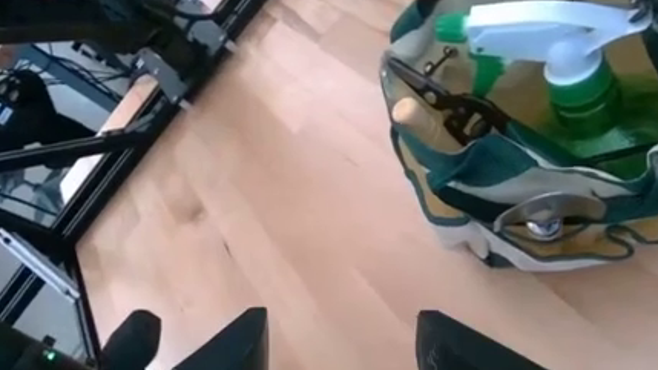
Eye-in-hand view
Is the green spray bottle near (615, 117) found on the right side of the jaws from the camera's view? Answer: yes
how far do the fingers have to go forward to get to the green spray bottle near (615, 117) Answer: It's 187 mm.
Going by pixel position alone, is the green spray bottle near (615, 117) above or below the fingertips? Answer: The green spray bottle near (615, 117) appears above the fingertips in the 2D image.
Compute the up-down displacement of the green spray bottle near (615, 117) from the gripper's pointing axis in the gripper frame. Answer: Move 26 mm up.
